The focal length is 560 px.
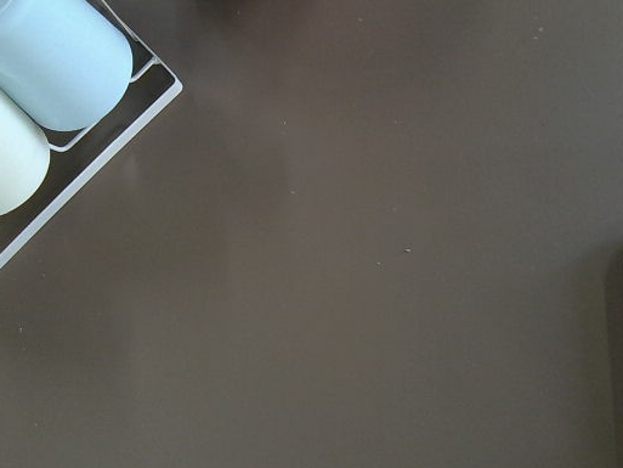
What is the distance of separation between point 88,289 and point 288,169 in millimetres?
170

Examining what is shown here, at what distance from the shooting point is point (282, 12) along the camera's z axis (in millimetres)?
421

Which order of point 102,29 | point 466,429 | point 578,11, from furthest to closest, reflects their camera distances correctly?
point 578,11 > point 466,429 > point 102,29

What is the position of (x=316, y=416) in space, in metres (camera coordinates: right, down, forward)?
(0.003, 0.124, 0.387)

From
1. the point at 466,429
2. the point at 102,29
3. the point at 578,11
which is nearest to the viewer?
the point at 102,29

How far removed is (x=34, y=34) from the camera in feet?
0.897

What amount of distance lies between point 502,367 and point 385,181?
0.484 ft

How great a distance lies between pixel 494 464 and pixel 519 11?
313 mm

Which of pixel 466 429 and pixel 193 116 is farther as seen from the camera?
pixel 193 116

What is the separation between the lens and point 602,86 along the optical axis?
1.309ft

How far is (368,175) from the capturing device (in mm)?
403

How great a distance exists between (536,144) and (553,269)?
0.087 m

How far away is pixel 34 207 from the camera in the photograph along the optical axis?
41.4 centimetres

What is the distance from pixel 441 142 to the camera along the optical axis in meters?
0.402

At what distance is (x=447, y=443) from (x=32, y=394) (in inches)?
11.53

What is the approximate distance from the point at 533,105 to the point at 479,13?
0.077 meters

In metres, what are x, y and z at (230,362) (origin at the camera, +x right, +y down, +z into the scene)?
(-0.057, 0.090, 0.394)

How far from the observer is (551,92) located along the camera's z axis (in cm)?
40.1

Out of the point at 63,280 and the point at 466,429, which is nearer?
the point at 466,429

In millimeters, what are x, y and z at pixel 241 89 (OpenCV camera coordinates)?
(-52, -107, 416)

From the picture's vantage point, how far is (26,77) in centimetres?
28.9

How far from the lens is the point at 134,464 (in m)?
0.391
